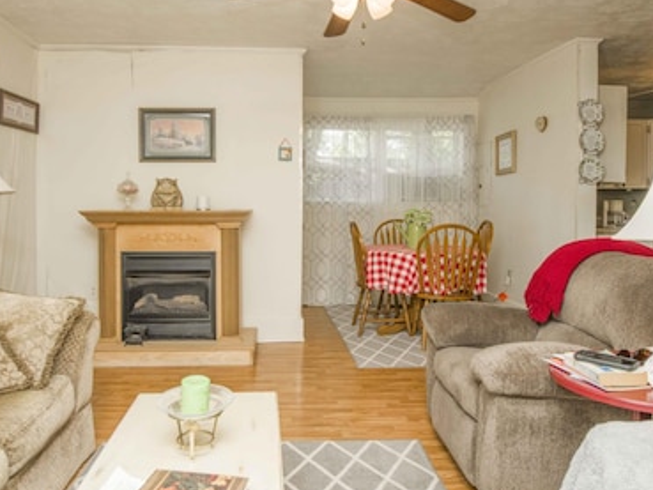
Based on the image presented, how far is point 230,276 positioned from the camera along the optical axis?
3.82 metres

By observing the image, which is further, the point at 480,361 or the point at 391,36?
the point at 391,36

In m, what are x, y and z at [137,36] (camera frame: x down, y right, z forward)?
(-1.58, -1.43, 3.67)

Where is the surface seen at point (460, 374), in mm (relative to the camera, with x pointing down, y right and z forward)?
(519, 540, 2150)

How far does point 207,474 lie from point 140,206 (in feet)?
10.3

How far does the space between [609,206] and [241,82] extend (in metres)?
3.92

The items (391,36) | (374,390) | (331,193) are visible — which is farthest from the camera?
(331,193)

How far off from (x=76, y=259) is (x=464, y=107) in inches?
175

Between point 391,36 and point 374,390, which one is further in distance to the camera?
point 391,36

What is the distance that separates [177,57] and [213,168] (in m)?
0.94

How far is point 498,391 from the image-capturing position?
184cm

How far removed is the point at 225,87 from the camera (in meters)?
4.03

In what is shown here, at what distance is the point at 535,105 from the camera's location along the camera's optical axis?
4.55 m

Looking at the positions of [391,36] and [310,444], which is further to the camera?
[391,36]

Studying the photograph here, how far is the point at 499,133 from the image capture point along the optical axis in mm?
5335

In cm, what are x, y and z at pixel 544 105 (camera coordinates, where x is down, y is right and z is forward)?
(-120, 184, 439)

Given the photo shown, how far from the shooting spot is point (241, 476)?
4.35 ft

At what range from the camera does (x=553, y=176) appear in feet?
14.2

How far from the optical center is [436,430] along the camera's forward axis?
8.30ft

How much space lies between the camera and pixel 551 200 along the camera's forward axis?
172 inches

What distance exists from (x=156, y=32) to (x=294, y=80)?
1123 millimetres

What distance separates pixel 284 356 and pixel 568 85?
3019 millimetres

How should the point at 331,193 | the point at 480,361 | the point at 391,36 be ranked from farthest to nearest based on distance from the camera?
the point at 331,193, the point at 391,36, the point at 480,361
